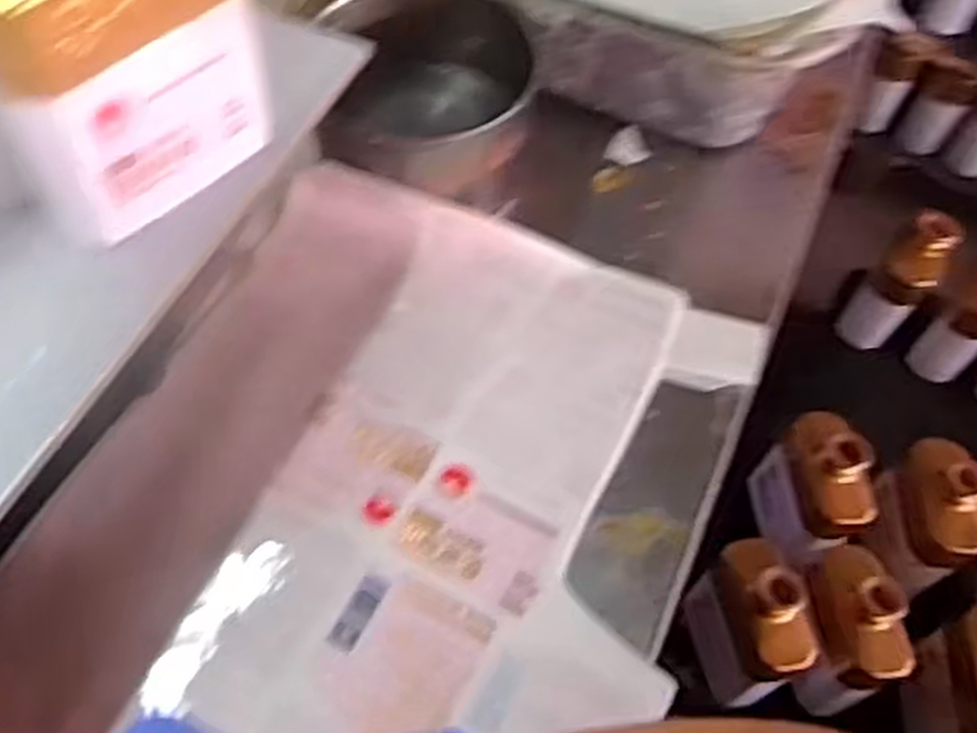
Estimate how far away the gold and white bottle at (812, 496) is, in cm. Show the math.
Edges: (810, 412), (810, 559)
Real size ≈ 13.9 cm
Size in pixels = 559 - 412 = 147 px
Focal length ≈ 1000 px
Distance from the camera = focal length * real size / size in pixels = 1000 * 13.9 / 147 = 94.6 cm
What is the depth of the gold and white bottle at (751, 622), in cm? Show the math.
Edges: (726, 547), (774, 692)
Real size ≈ 13.5 cm
Size in pixels = sqrt((774 - 726)^2 + (692 - 547)^2) = 153 px
Distance from the camera = focal length * real size / size in pixels = 1000 * 13.5 / 153 = 88.2 cm
